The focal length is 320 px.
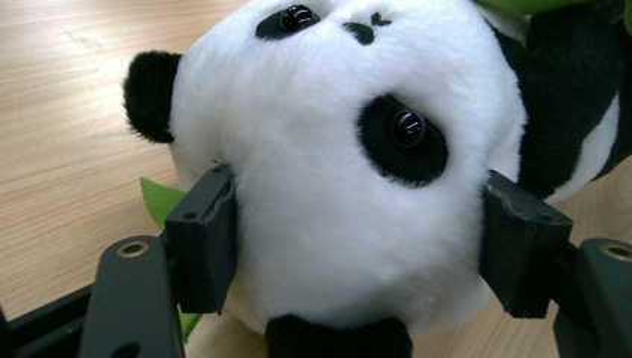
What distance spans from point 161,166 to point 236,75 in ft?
0.306

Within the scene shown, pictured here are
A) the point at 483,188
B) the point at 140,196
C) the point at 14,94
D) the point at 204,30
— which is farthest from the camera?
the point at 204,30

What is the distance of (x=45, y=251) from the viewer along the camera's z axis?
126mm

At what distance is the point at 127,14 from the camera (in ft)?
0.822

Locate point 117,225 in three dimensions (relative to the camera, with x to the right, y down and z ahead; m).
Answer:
(-0.086, 0.020, 0.139)

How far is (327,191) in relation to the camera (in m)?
0.082

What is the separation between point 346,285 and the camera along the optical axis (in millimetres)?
83

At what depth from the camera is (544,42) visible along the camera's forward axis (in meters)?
0.094

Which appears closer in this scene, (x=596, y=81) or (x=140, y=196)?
(x=596, y=81)

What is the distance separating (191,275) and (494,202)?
0.229 feet

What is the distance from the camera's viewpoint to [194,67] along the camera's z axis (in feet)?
0.314

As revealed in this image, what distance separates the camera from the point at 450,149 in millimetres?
79

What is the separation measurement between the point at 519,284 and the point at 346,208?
40 millimetres

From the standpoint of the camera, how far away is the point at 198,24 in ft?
0.866

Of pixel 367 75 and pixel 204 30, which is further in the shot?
pixel 204 30

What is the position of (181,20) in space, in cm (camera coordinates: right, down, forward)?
(-11.0, -13.0, 26.2)

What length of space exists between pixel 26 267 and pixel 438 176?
15.0 centimetres
